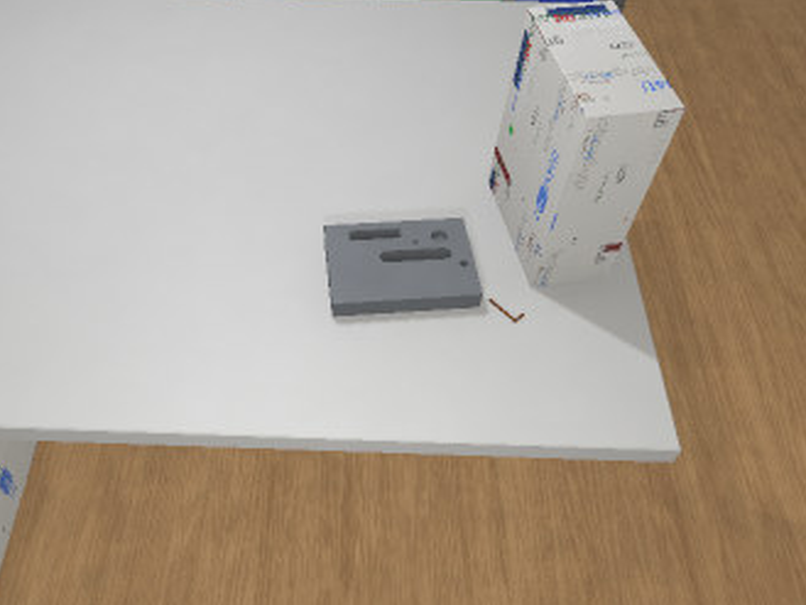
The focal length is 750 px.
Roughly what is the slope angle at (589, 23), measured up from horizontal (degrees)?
around 0°
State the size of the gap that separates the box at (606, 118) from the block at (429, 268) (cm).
around 5.8 cm
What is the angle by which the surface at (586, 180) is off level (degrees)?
around 90°
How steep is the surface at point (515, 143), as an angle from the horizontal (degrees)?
around 90°
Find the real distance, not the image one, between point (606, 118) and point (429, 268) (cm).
around 25.8 cm
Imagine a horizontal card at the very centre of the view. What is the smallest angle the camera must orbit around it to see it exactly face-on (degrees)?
around 38°
